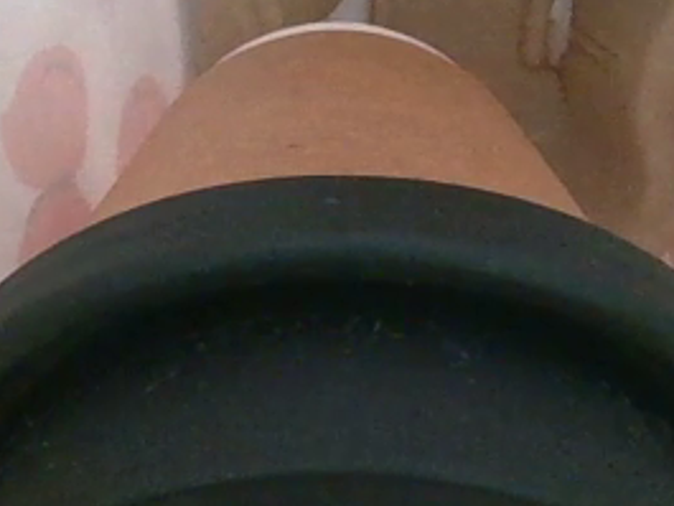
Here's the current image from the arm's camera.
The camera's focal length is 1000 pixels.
Say the depth of the point at (426,375). Use mm. 70mm
The point at (342,336) is how far from the camera (mm)? 72mm
How far off is the point at (512,428) from whoever took this picture (mm)? 68mm
Need depth of the point at (260,367) from the camera. Use mm. 71mm
From the camera, how far is the point at (654,479) (mm)? 72mm
